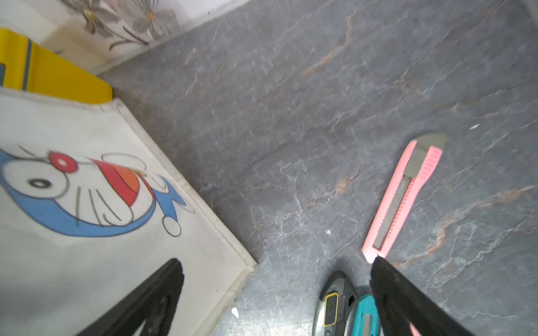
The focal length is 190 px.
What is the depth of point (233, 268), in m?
0.249
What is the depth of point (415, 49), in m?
0.252
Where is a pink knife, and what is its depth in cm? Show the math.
Position in the image: (423, 152)
Opposite edges: (368, 261), (432, 133)
Apparent size = √((432 - 368)² + (261 - 133)²) = 143 px
Physical size ≈ 16.1 cm
Depth = focal length × physical size / apparent size = 190 × 16.1 / 143 = 21.4 cm
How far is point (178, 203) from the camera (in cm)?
26.1
